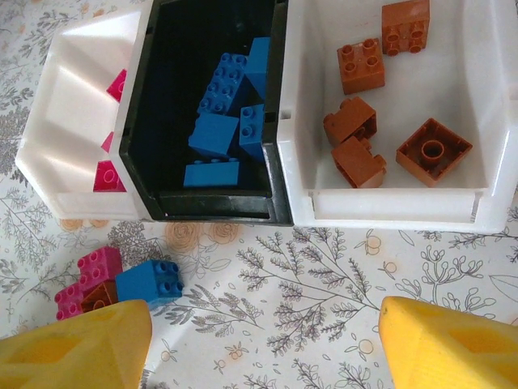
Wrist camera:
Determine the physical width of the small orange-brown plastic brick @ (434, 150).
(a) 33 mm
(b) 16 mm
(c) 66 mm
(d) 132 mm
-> a
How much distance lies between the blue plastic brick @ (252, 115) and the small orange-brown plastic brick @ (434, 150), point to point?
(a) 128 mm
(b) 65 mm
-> a
